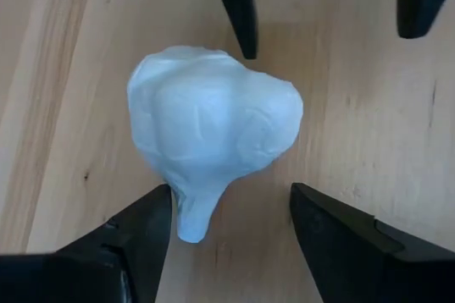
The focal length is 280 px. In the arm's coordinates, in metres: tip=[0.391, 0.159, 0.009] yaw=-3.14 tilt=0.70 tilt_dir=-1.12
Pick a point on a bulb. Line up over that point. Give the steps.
Bulb: at (209, 132)
Going straight down, the gripper lands at: (231, 197)
Error right in the image ~ 0.004 m
Error up in the image ~ 0.014 m
Image right, in the arm's axes = (cos(yaw), sin(yaw)) = (cos(-3.14), sin(-3.14)) = (-1.000, -0.002)
Image up, in the arm's axes = (-sin(yaw), cos(yaw)) = (0.002, -1.000)
Move = error right * image right + error up * image up = 0.004 * (-1.000, -0.002) + 0.014 * (0.002, -1.000) = (-0.004, -0.014) m
New position = tip + move = (0.391, 0.159) + (-0.004, -0.014) = (0.387, 0.145) m
Length of the move = sqrt((-0.004)**2 + (-0.014)**2) = 0.015 m
Lined up to begin with (within 0.02 m)? 0.015 < 0.02, so yes
